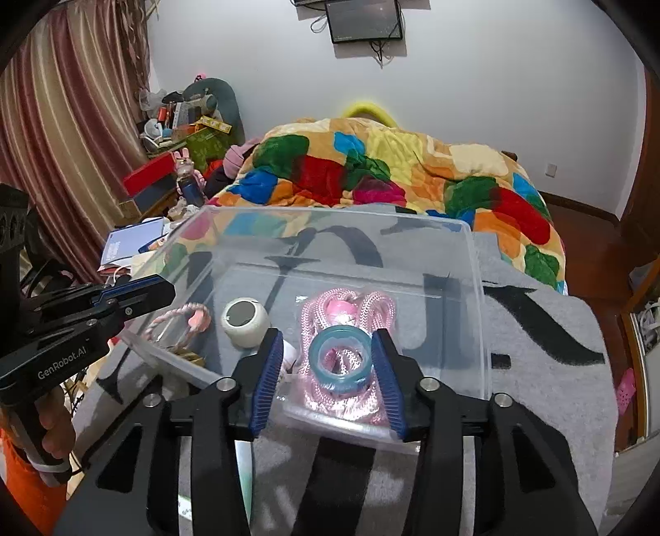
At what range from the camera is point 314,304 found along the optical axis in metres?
0.204

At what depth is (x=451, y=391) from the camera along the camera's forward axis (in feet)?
0.228

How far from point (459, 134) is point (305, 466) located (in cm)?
172.4

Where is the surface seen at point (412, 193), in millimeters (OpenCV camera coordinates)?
(232, -212, 622)

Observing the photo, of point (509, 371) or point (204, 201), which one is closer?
point (509, 371)

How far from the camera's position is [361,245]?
8.66 inches

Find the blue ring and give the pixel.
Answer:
(342, 358)

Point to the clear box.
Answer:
(478, 288)

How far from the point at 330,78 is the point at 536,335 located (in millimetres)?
1634

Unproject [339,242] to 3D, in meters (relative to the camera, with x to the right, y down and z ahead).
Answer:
(0.013, -0.028, 0.225)

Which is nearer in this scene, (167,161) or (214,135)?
(167,161)

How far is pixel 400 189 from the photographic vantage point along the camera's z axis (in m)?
0.627

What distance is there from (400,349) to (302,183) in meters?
0.549

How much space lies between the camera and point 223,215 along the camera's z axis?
0.804ft

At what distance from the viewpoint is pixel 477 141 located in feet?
4.062

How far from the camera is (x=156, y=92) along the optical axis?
52.00 inches

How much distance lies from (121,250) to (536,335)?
3.365ft

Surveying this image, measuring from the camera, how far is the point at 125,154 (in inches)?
47.74
